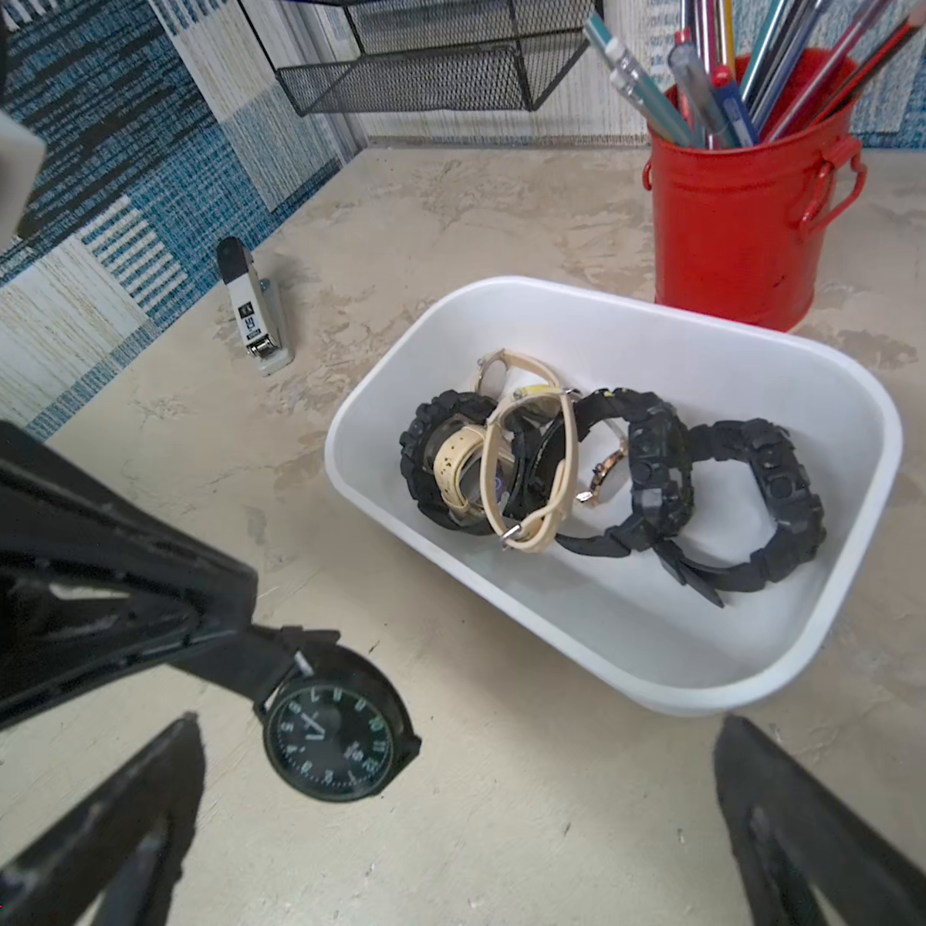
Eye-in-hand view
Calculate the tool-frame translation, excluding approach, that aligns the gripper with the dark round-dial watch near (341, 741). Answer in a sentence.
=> It's 3.9 cm left and 6.3 cm down in the gripper's frame.
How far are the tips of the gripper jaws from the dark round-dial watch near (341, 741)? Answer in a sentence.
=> The fingertips are 8.9 cm from the dark round-dial watch near (341, 741).
